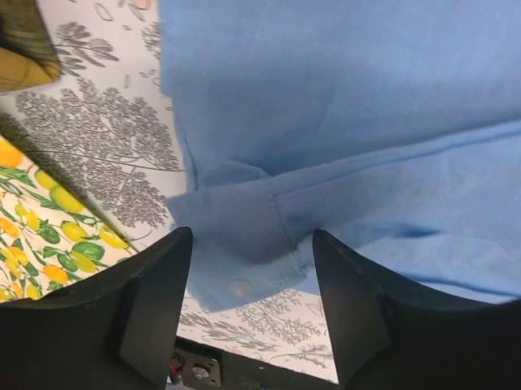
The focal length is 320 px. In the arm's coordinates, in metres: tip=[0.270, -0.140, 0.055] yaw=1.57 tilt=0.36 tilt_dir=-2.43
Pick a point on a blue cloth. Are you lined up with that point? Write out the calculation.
Blue cloth: at (361, 121)
Where the gripper would land: (256, 221)
Gap right in the image ≈ 0.042 m
Gap up in the image ≈ 0.047 m
Image right, in the arm's axes = (cos(yaw), sin(yaw)) = (cos(1.57), sin(1.57)) = (0.001, 1.000)
Image up, in the arm's axes = (-sin(yaw), cos(yaw)) = (-1.000, 0.001)
Move = gap right * image right + gap up * image up = 0.042 * (0.001, 1.000) + 0.047 * (-1.000, 0.001) = (-0.047, 0.042) m
New position = tip + move = (0.270, -0.140) + (-0.047, 0.042) = (0.223, -0.098) m
Length of the move = sqrt((-0.047)^2 + 0.042^2) = 0.063 m
Lined up (within 0.02 m)? 0.063 >= 0.02, so no
